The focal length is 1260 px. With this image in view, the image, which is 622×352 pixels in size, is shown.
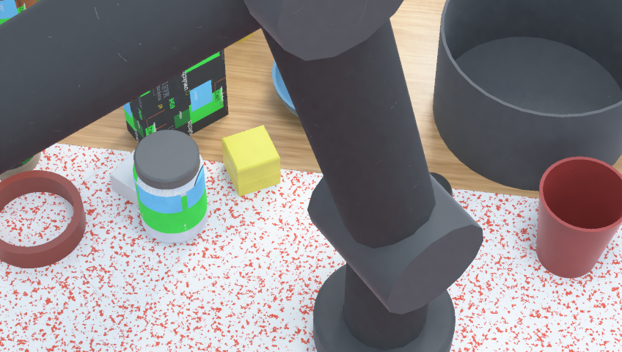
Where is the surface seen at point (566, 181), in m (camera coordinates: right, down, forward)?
(0.224, 0.005, 1.105)

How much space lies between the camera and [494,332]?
109.1 cm

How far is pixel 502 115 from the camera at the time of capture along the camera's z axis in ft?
3.62

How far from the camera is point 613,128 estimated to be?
1.12 meters

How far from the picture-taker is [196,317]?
3.598ft

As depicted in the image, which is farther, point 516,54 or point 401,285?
point 516,54

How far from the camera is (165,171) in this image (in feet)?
3.50

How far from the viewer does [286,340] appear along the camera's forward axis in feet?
3.56

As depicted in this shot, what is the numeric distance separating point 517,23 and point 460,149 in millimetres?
169

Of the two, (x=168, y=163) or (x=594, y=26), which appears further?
(x=594, y=26)

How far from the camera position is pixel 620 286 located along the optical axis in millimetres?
1119

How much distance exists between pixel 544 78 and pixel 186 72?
36.4 cm

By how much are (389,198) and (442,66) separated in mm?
340

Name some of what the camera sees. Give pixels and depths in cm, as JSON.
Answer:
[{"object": "jar", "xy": [170, 185], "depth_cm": 106.8}]

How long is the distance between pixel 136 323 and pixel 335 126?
41.3 cm

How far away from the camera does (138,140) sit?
1.20 m

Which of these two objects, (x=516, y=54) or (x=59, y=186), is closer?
(x=59, y=186)

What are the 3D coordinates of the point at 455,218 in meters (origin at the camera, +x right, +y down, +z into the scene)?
(0.104, 0.031, 0.908)
